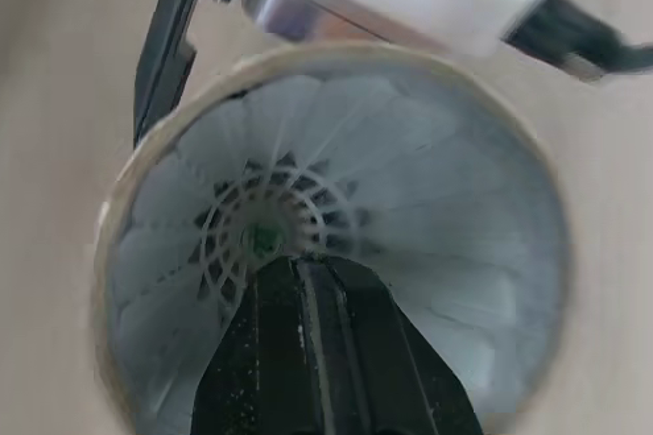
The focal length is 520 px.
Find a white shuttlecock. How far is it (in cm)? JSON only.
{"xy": [366, 153], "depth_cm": 10.9}
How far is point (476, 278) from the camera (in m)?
0.099
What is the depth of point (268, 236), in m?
0.124
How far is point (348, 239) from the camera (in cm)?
12.2
